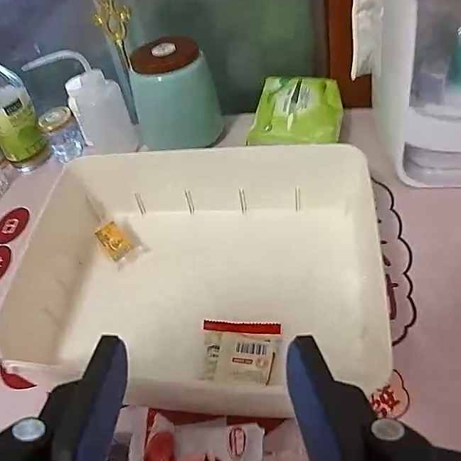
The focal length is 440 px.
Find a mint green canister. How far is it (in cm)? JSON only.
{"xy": [174, 91], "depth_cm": 49.7}
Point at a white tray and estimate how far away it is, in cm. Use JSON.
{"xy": [241, 232], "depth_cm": 46.2}
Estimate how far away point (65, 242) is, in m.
0.44
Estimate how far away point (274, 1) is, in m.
0.53
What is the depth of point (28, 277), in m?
0.38
